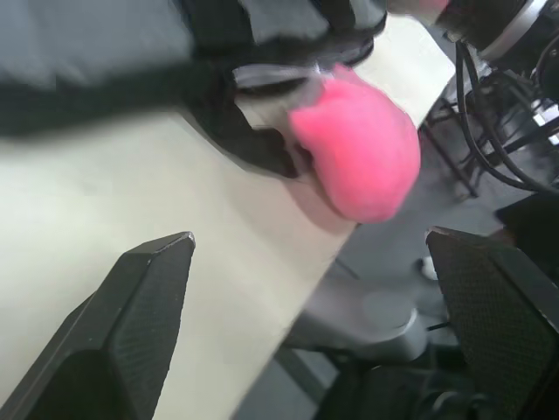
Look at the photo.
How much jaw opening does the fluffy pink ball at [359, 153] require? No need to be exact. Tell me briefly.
For the fluffy pink ball at [359, 153], the width is 8 cm.
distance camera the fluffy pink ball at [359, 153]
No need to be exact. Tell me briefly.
The fluffy pink ball at [359, 153] appears at a camera distance of 19 cm.
